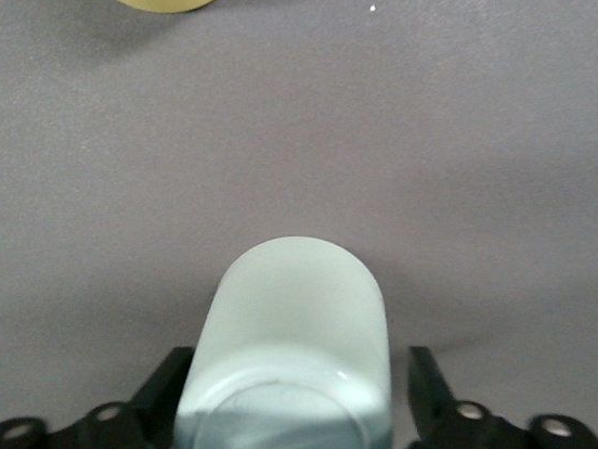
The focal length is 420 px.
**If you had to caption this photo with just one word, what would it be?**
Gripping

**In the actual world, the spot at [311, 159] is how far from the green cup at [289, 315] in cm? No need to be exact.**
Roughly 8 cm

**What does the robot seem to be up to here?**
Grasping or handling a cup

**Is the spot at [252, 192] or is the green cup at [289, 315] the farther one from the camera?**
The spot at [252, 192]

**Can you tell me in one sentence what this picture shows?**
A pale, bluish-green cup-like object sits between two black gripper fingers over a plain grey surface, with part of a yellow object at the top edge.

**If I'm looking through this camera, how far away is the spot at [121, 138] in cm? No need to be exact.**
Roughly 17 cm

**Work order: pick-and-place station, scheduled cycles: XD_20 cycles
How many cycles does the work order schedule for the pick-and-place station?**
The work order schedules XD_20 cycles.

